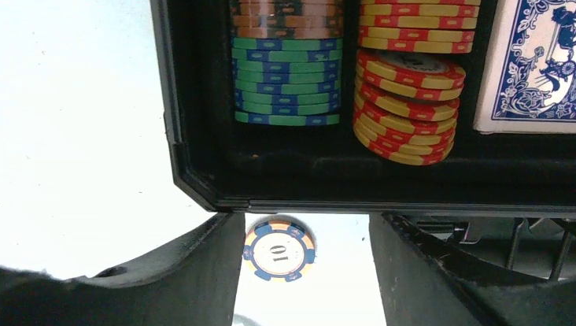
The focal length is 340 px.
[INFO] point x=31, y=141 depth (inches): 6.9
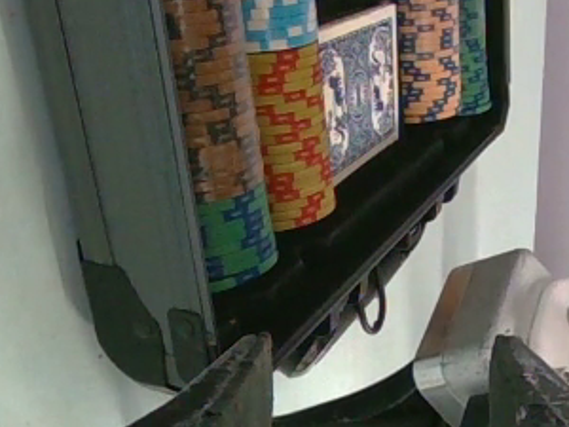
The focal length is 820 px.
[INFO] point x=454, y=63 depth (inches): 16.2
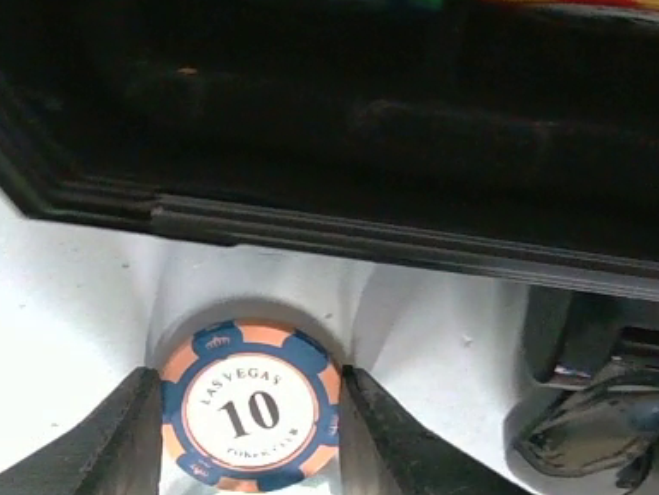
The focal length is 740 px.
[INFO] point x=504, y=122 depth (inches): 3.9
